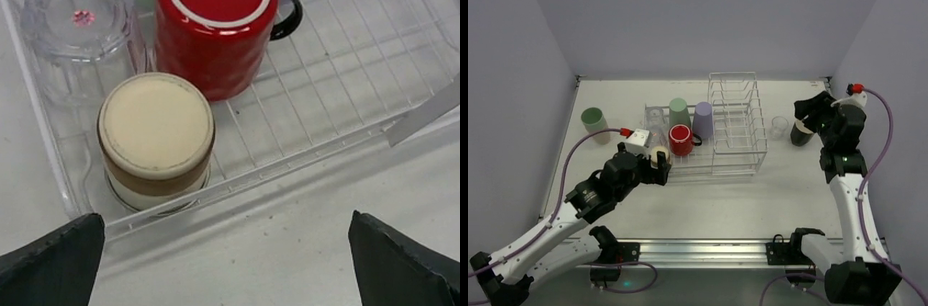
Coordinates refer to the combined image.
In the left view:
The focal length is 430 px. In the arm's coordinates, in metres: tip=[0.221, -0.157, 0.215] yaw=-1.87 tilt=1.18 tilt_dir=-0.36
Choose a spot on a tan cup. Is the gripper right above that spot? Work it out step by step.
Tan cup: at (157, 138)
Spot straight below the gripper: (191, 288)
Offset right in the picture ~ -0.028 m
Offset up in the picture ~ 0.072 m
Picture right, in the arm's axes = (cos(yaw), sin(yaw)) = (cos(-1.87), sin(-1.87)) = (-0.295, -0.956)
Picture up, in the arm's axes = (-sin(yaw), cos(yaw)) = (0.956, -0.295)
Move = offset right * picture right + offset up * picture up = -0.028 * (-0.295, -0.956) + 0.072 * (0.956, -0.295) = (0.077, 0.006) m
Goal = tip + move = (0.221, -0.157) + (0.077, 0.006) = (0.298, -0.151) m
Distance to move = sqrt(0.077**2 + 0.006**2) = 0.077 m
Lined up (within 0.02 m)? 0.077 >= 0.02, so no
